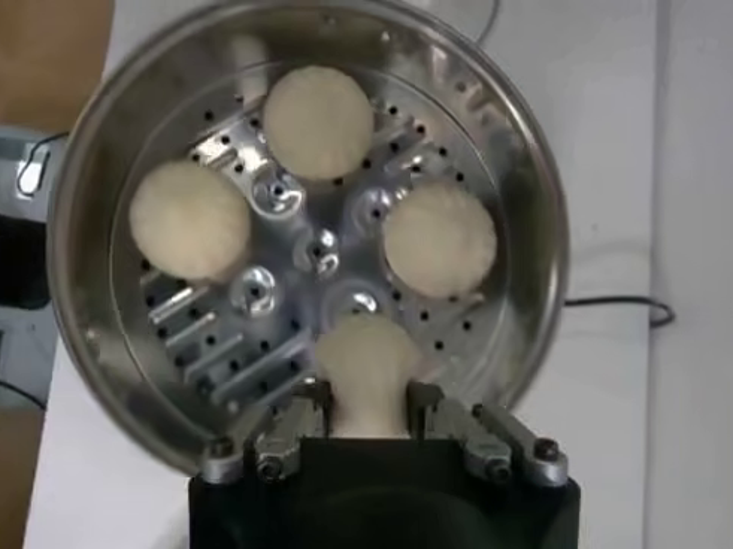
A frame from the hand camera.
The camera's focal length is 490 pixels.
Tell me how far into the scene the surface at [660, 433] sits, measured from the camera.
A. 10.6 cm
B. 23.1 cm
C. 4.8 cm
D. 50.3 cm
D

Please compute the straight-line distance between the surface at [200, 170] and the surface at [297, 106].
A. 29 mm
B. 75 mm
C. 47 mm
B

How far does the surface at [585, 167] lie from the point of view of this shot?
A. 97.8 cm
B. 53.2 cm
B

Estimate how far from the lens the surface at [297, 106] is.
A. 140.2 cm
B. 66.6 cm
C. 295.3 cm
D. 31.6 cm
D

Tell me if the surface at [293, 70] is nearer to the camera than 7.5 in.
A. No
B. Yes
A

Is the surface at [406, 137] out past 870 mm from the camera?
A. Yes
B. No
B

